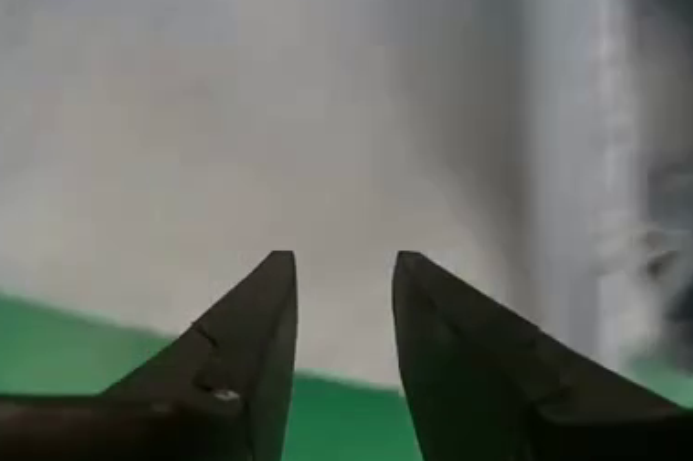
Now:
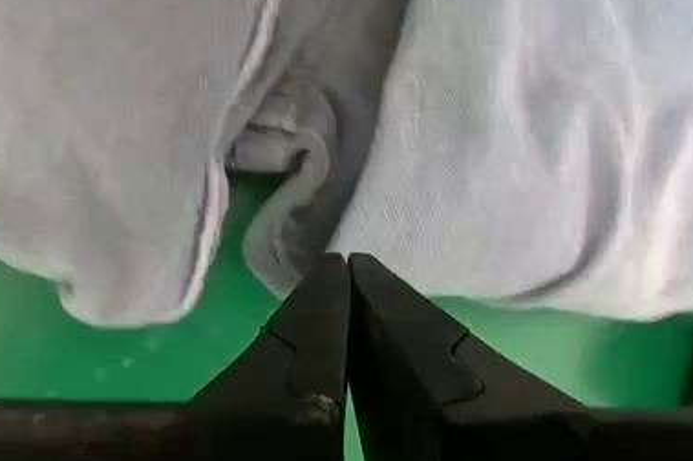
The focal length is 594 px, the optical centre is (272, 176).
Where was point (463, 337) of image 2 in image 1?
on the gripper
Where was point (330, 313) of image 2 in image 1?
on the gripper
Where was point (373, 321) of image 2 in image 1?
on the gripper
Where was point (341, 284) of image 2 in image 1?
on the gripper
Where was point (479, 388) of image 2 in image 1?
on the gripper
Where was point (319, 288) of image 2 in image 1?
on the gripper
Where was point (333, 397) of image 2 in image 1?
on the gripper
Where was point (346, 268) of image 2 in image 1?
on the gripper
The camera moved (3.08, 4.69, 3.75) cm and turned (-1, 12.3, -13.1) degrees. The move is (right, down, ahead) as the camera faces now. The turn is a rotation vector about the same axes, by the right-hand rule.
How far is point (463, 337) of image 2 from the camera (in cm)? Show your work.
Match in image 1: it moves with the camera, so can't triangulate
Estimated depth: about 7.1 cm
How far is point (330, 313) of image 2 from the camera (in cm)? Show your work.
Match in image 1: it moves with the camera, so can't triangulate
Estimated depth: about 7.8 cm
